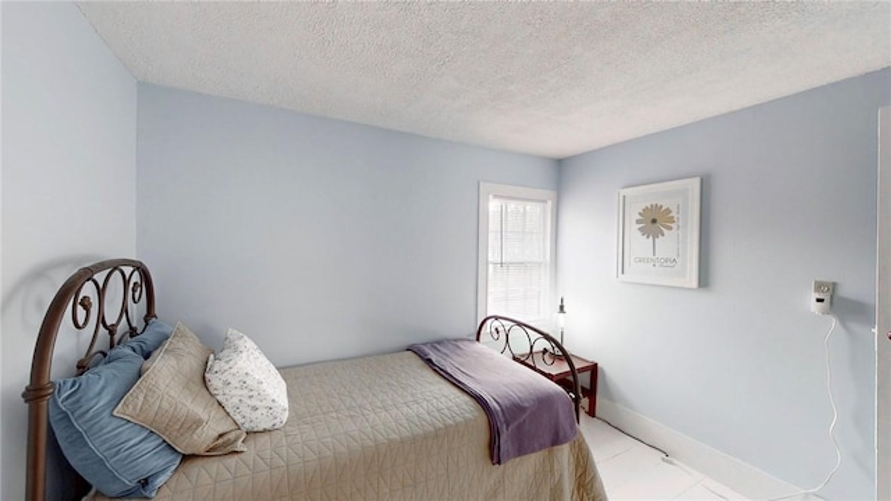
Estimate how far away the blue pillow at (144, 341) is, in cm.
159.9
